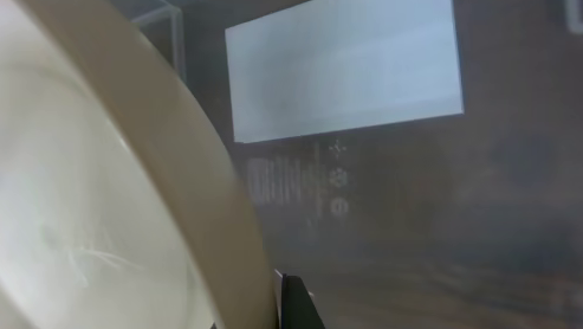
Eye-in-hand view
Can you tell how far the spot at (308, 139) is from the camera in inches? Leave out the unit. 8.3
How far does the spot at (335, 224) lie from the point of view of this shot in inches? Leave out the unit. 8.1
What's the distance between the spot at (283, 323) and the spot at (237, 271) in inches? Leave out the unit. 0.5
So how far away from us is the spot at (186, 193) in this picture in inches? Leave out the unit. 2.5
